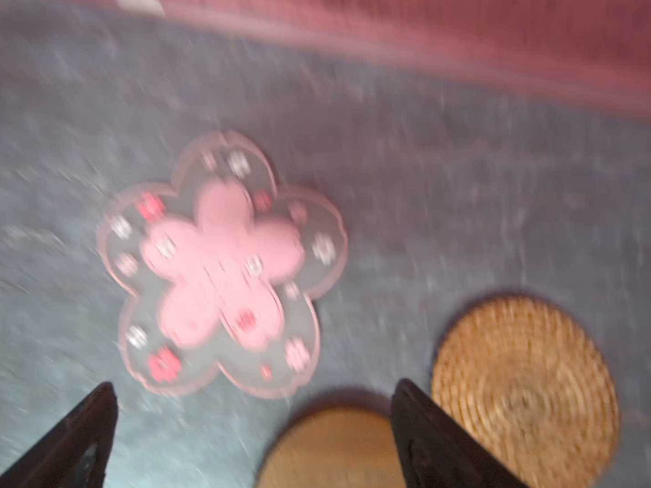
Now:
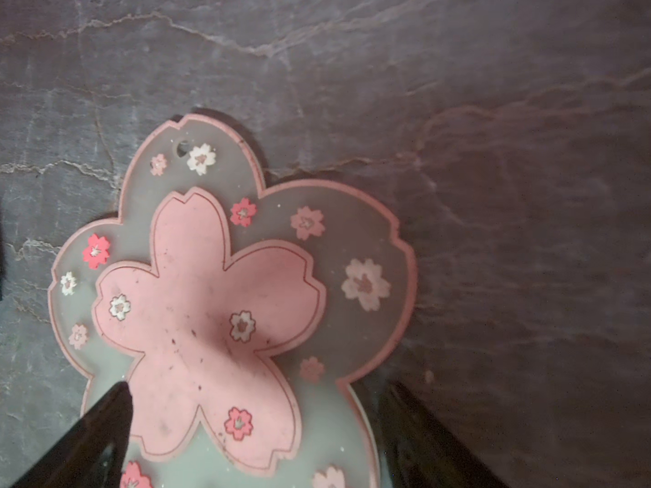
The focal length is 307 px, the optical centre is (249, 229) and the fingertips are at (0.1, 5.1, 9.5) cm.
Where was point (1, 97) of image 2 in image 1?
out of view
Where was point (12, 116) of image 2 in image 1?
out of view
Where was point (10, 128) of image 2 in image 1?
out of view
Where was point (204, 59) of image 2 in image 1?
[168, 118]
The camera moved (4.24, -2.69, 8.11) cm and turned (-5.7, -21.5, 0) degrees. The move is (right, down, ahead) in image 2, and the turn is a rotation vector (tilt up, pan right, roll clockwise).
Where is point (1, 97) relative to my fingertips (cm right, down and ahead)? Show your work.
Match in image 1: out of view, so can't triangulate
Estimated depth ≈ 17.5 cm
Right of the camera ≈ -14.2 cm
Down from the camera ≈ -7.0 cm
Offset = (right, down, depth) − fingertips = (-14.2, -7.0, 17.5) − (0.1, 5.1, 9.5) = (-14.3, -12.1, 8.0) cm
Between the fingers? no
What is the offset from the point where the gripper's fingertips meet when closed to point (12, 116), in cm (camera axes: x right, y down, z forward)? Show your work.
Match in image 1: out of view, so can't triangulate
Estimated depth ≈ 17.0 cm
Right of the camera ≈ -13.1 cm
Down from the camera ≈ -5.8 cm
Offset = (right, down, depth) − fingertips = (-13.1, -5.8, 17.0) − (0.1, 5.1, 9.5) = (-13.2, -10.9, 7.5) cm
Between the fingers? no
